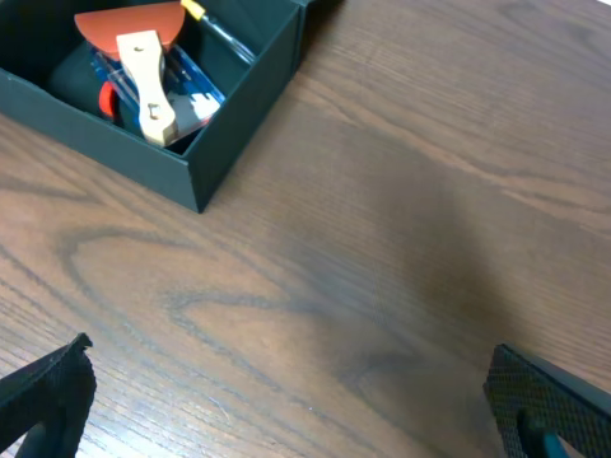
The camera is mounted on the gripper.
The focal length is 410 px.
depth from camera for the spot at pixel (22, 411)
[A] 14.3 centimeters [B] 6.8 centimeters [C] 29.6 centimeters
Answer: B
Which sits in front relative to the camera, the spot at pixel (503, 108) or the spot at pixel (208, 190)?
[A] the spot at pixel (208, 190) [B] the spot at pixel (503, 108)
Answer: A
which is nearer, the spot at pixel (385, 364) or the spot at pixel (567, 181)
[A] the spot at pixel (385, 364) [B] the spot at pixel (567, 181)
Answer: A
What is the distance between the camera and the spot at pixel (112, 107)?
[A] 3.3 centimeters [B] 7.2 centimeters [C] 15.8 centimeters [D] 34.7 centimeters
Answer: D
